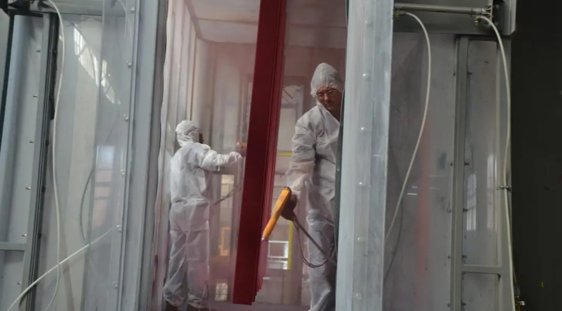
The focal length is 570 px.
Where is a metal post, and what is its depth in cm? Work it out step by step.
Pixel: (459, 174)
Opposite edges: (454, 309), (461, 37)
Size in pixels = √((461 − 454)² + (309 − 37)²) = 272 px
Actual size ≈ 153.8 cm
Distance = focal length × actual size ÷ size in pixels = 570 × 153.8 ÷ 272 = 322.3 cm
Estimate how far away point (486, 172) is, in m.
3.214
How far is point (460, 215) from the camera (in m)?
3.181
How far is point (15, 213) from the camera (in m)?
3.322
